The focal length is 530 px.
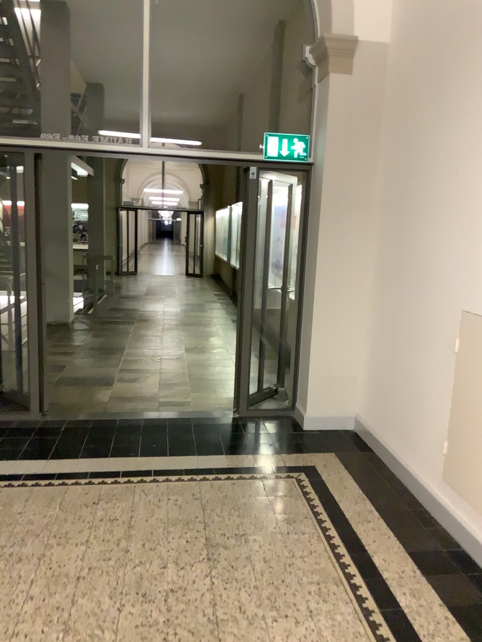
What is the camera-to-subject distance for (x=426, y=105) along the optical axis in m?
3.28

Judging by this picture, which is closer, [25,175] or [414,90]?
[414,90]

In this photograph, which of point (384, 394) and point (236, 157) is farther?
point (236, 157)

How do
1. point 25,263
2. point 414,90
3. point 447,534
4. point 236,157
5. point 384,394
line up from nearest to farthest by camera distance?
point 447,534 → point 414,90 → point 384,394 → point 236,157 → point 25,263

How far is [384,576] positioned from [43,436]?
2.63m

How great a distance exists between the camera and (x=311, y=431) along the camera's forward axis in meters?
4.27

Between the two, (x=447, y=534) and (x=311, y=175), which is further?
(x=311, y=175)

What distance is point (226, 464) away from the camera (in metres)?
3.61

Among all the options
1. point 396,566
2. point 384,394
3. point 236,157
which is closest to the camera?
point 396,566

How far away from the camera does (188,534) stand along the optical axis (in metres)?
2.80

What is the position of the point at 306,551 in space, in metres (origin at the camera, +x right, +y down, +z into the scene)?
(0.33, 1.20, 2.68)

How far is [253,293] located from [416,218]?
148 cm

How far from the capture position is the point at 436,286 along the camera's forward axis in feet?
10.3

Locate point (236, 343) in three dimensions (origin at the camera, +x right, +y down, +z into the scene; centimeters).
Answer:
(-3, 25, 455)

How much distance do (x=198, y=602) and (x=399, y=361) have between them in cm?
207

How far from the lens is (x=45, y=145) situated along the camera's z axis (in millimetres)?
4059

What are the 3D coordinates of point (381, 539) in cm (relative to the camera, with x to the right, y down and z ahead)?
(75, 119, 281)

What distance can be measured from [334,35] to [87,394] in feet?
11.8

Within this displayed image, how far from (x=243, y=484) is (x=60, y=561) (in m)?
1.22

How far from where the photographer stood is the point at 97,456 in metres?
3.65

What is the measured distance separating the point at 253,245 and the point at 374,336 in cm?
120

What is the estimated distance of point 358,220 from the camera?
4.14 metres

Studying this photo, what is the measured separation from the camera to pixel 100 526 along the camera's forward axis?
2826mm
